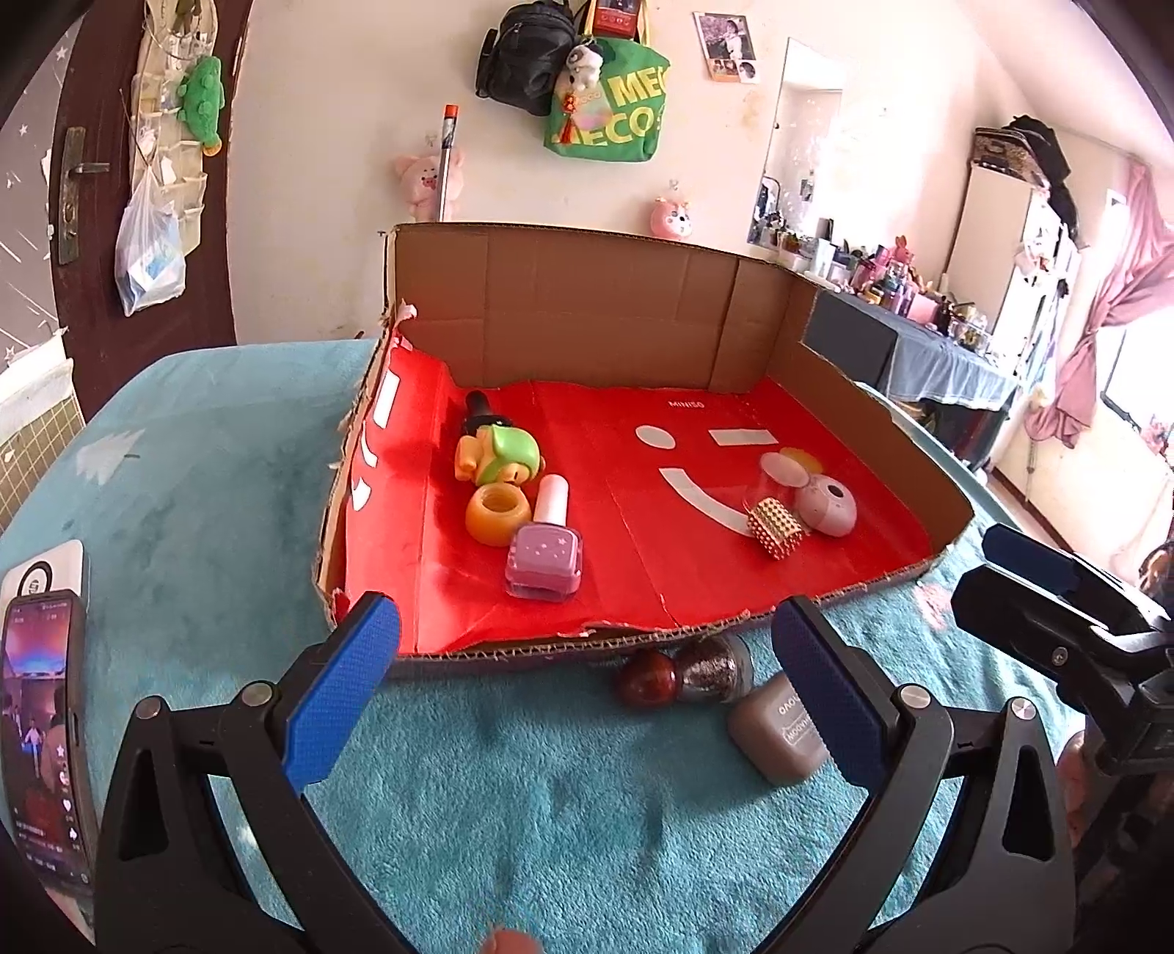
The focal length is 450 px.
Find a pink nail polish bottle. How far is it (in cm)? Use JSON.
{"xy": [544, 564], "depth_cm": 20.2}
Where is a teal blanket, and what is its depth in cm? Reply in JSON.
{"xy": [527, 803], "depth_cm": 13.2}
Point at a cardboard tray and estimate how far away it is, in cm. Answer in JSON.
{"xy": [515, 303], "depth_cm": 33.2}
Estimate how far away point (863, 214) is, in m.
1.419
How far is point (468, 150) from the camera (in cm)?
101.7
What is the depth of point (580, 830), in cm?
12.6
